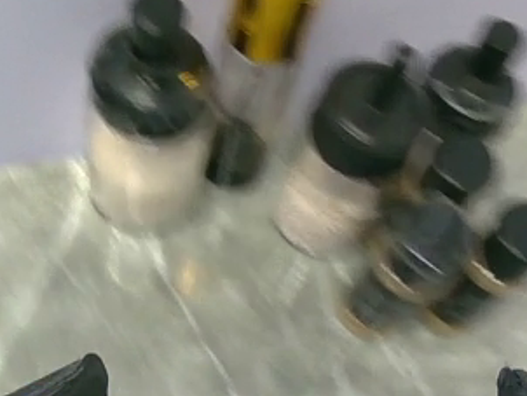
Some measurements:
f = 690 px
> Would a ruler show the black cap at (369, 119) as wider than 3 centimeters?
Yes.
> Could you estimate how far the black cap at (369, 119) is from the camera? Reply in plain English.
The z-distance from the camera to the black cap at (369, 119) is 34.1 centimeters.
